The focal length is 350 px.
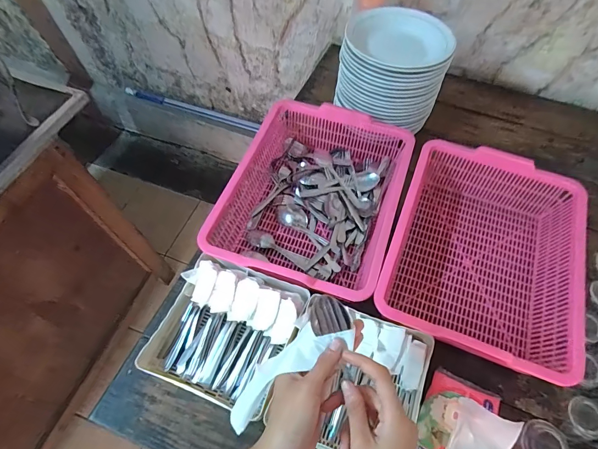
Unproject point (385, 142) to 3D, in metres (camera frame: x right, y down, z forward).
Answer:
(0.193, -0.180, 0.771)

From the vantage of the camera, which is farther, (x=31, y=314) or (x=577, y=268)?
(x=31, y=314)

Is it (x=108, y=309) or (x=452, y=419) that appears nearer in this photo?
(x=452, y=419)

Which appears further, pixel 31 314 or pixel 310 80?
pixel 310 80

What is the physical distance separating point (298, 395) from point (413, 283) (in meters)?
0.43

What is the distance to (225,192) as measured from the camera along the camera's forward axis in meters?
0.67

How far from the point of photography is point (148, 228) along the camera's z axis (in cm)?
173.2

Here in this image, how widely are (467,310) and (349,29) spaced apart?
2.042 feet

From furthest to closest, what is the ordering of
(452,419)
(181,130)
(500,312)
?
(181,130) → (500,312) → (452,419)

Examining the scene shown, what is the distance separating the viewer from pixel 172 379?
22.54 inches

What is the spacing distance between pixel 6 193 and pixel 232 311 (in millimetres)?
542

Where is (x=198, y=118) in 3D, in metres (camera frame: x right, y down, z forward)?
(-0.506, -0.541, 1.826)

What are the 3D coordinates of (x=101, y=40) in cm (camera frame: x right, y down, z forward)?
(-93.9, -87.8, 173.8)

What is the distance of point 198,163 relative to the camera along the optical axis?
1.89m

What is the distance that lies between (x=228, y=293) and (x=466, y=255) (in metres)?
0.47

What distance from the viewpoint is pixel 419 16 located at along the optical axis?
0.72 m

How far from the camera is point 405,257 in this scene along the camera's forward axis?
27.47 inches

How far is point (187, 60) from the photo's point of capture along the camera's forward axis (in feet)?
5.17

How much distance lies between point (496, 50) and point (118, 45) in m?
1.61

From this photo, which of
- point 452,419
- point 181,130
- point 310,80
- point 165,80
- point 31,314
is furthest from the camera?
point 181,130

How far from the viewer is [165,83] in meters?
1.76

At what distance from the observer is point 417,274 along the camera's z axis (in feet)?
2.22

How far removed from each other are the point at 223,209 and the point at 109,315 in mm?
739
